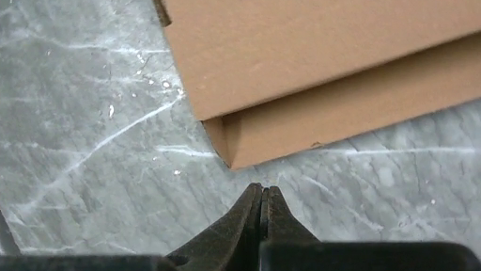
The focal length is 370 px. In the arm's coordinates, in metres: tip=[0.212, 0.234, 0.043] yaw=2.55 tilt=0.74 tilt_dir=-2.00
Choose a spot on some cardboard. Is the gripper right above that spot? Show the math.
Cardboard: pixel (314, 34)
Spot straight below the gripper: (282, 170)
Offset right in the image ≈ 0.016 m
Offset up in the image ≈ 0.060 m
Image right, in the arm's axes = (cos(yaw), sin(yaw)) = (cos(2.55), sin(2.55)) = (-0.830, 0.558)
Image up, in the arm's axes = (-sin(yaw), cos(yaw)) = (-0.558, -0.830)
Move = offset right * image right + offset up * image up = 0.016 * (-0.830, 0.558) + 0.060 * (-0.558, -0.830) = (-0.047, -0.041) m
Goal = tip + move = (0.212, 0.234) + (-0.047, -0.041) = (0.165, 0.193) m
Distance to move = sqrt((-0.047)^2 + (-0.041)^2) = 0.062 m
Lined up (within 0.02 m)? 0.062 >= 0.02, so no
